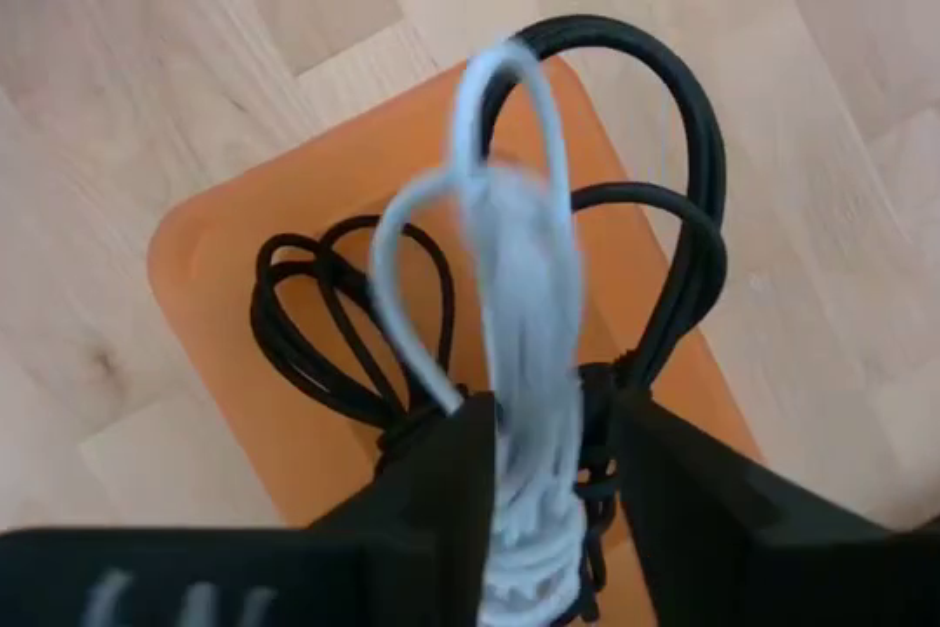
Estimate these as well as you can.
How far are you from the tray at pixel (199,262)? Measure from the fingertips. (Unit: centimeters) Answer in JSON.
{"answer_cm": 15.3}
